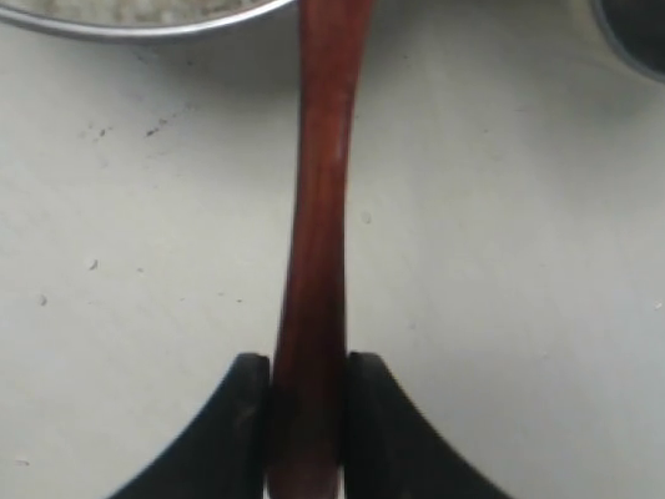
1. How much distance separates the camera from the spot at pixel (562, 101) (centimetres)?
20.8 cm
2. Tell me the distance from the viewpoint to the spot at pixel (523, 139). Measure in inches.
8.4 in
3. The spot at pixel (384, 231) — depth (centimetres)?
22.4 cm
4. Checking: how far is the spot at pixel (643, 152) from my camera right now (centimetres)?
22.6 cm
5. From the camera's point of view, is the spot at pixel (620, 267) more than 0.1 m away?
yes
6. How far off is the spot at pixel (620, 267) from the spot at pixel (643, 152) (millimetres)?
51 mm
